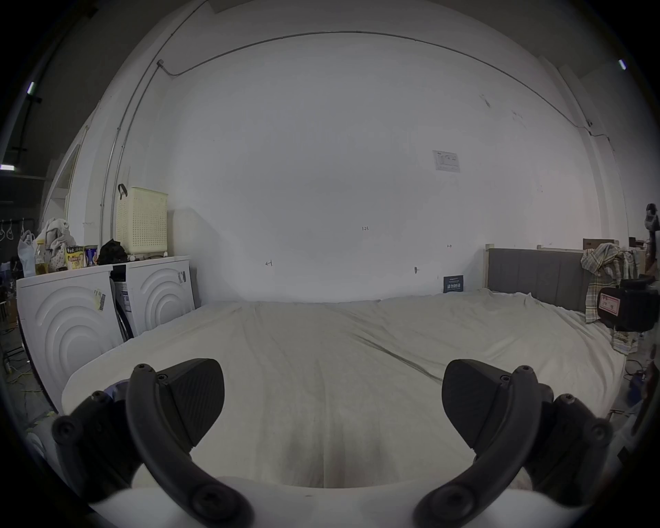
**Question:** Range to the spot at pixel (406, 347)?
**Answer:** Estimated at 56.8 cm.

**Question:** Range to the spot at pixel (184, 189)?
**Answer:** Estimated at 123.8 cm.

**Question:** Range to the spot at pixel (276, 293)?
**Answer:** Estimated at 127.4 cm.

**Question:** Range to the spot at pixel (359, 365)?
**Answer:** Estimated at 50.1 cm.

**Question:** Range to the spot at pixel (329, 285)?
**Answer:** Estimated at 125.6 cm.

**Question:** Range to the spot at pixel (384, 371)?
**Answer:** Estimated at 46.3 cm.

